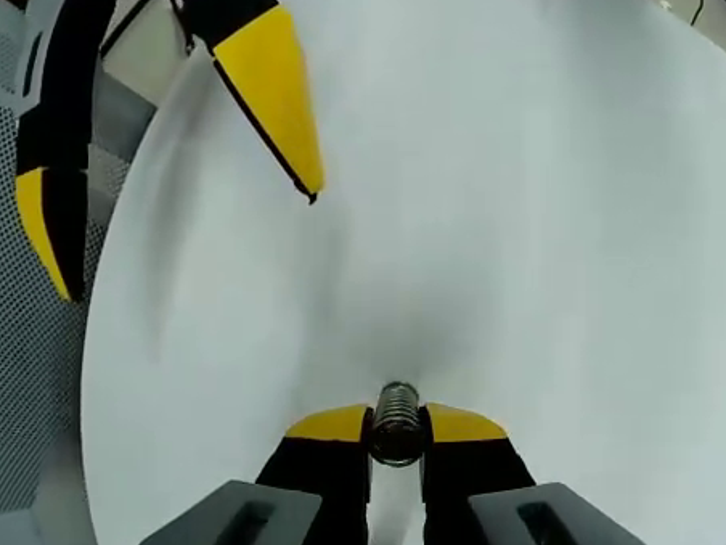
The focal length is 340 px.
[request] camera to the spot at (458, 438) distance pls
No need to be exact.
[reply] About 8 centimeters.
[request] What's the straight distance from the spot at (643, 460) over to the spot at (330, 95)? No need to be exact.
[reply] Around 27 centimeters, point to point.
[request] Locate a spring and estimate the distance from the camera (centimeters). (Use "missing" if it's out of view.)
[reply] (399, 425), 10 centimeters
